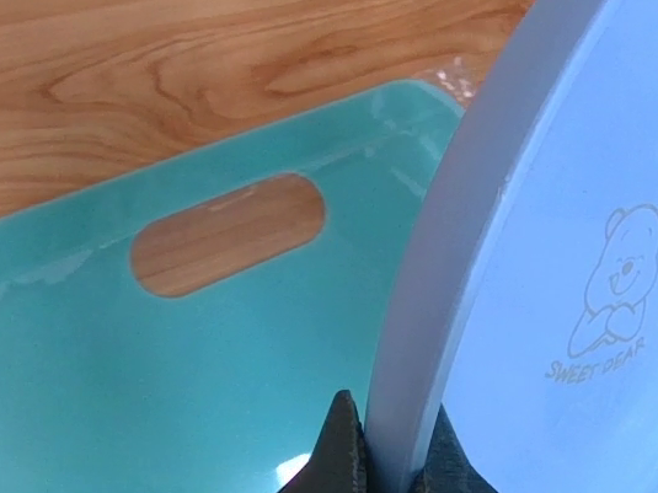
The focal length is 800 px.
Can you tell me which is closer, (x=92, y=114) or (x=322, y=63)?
(x=92, y=114)

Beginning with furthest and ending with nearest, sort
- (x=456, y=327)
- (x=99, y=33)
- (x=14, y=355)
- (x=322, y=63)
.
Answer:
(x=322, y=63) → (x=99, y=33) → (x=14, y=355) → (x=456, y=327)

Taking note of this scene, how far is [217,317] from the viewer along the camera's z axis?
0.321 m

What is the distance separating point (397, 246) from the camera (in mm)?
354

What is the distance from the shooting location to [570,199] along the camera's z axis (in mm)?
149

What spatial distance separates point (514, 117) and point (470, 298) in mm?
23

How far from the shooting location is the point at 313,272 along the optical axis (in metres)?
0.338

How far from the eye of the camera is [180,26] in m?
0.329

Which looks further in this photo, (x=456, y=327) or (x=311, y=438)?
(x=311, y=438)

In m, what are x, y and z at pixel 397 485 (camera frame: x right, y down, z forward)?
(0.009, 0.030, 0.097)

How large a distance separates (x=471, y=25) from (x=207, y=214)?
158 mm

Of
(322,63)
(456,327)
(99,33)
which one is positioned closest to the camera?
(456,327)

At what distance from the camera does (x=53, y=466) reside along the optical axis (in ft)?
0.961

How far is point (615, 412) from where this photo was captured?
195 millimetres

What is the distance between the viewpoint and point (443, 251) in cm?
10.3

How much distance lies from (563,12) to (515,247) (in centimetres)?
4.9

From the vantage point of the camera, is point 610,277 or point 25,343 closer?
point 610,277

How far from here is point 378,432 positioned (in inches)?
4.29

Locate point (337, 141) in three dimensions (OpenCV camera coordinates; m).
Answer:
(0.004, -0.044, 0.349)

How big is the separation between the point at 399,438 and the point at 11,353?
0.737 ft

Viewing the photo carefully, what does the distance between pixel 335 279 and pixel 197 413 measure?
8.0 cm

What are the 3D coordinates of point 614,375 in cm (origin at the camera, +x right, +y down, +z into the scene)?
(7.0, 3.2, 19.0)

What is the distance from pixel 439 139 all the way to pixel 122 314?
0.526 ft
